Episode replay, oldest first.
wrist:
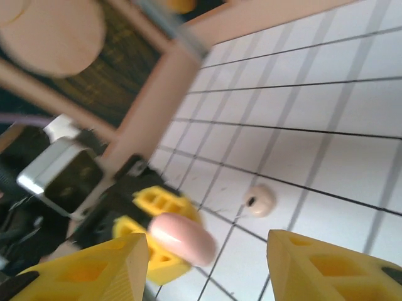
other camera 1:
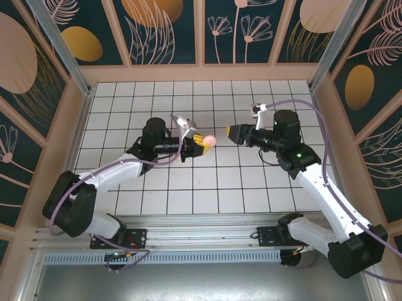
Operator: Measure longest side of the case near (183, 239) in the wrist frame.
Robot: around 4.7 centimeters
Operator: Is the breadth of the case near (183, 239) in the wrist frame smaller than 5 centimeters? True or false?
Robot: true
